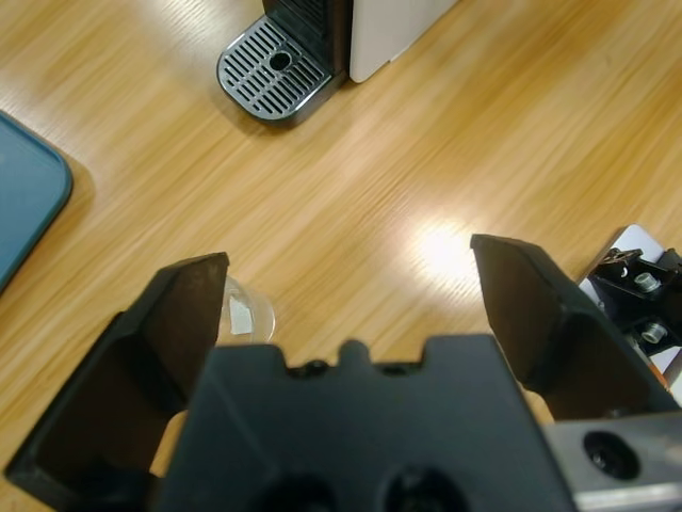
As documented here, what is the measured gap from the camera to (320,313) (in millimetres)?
281

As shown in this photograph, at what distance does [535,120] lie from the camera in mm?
306

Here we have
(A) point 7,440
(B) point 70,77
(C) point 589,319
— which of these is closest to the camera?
(C) point 589,319

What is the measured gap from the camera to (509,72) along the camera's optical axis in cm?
30.9

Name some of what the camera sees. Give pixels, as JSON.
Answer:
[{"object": "glass", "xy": [247, 316]}]

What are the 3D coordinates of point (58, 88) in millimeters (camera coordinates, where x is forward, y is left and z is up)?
(288, 274, 178)

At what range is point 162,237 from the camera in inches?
11.05

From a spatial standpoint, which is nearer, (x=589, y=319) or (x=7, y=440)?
(x=589, y=319)

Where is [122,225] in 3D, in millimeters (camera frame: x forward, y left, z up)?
(280, 201, 45)

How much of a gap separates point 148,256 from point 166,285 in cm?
23.2

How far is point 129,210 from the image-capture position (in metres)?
0.281

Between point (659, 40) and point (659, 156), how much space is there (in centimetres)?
13.9

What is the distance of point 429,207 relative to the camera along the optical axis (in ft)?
0.964

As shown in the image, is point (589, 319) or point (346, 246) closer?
point (589, 319)

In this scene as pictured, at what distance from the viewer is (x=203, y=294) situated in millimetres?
101

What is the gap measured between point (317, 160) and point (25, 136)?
0.878 ft

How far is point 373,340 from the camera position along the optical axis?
281 mm

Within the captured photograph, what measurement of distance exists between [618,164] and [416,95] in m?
0.209
